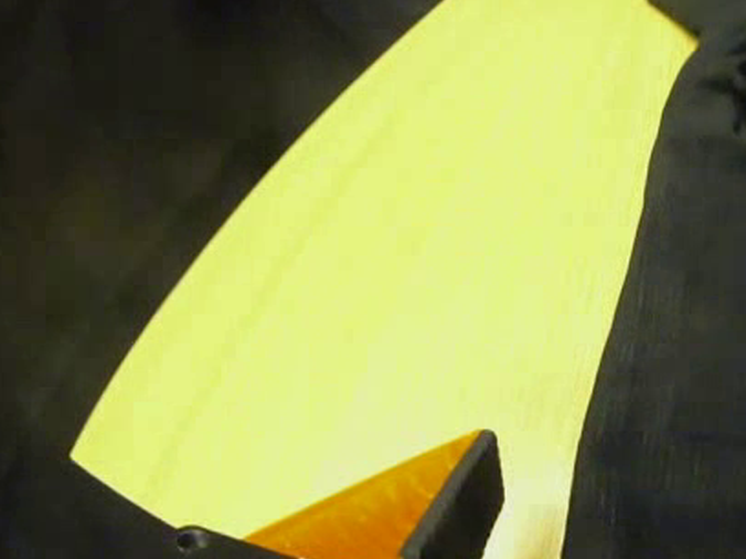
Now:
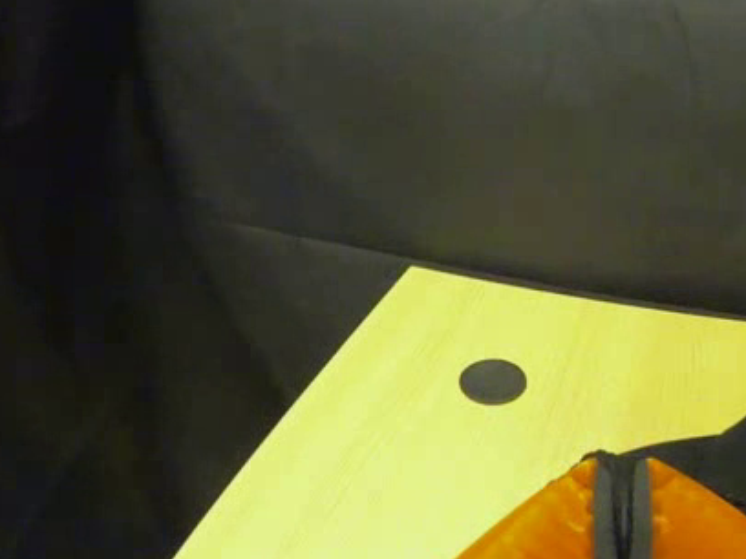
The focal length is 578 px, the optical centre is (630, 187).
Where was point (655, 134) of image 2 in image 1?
out of view
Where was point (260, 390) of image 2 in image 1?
hidden
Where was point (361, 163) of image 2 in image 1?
out of view
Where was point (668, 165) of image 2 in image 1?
out of view
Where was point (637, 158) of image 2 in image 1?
out of view
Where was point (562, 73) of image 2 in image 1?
out of view
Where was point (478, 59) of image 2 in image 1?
out of view
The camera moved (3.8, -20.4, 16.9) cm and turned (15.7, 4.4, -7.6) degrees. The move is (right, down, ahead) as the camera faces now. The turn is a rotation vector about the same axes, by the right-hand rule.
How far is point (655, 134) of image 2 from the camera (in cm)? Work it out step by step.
In image 1: out of view, so can't triangulate
Depth: about 37.8 cm
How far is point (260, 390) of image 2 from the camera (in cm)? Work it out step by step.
In image 1: hidden, so can't triangulate
Depth: about 56.0 cm
